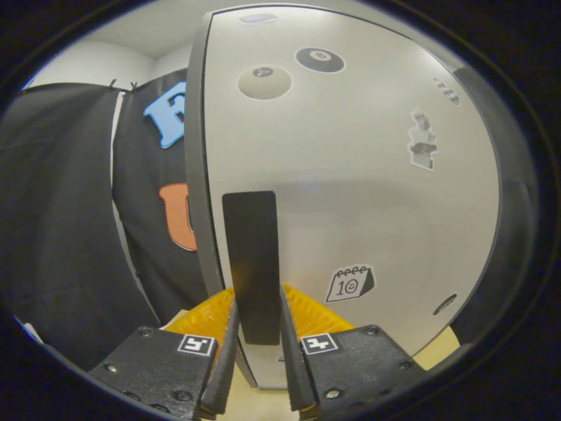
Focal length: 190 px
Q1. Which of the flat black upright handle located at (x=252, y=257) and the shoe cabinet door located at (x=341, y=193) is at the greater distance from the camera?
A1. The shoe cabinet door.

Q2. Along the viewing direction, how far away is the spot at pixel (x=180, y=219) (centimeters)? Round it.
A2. About 78 cm.

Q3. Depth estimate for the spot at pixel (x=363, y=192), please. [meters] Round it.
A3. About 0.15 m.

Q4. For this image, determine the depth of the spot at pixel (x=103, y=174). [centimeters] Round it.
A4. About 67 cm.

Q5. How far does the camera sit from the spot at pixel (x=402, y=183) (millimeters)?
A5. About 146 mm.

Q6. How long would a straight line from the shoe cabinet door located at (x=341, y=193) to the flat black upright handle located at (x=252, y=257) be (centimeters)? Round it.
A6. About 9 cm.

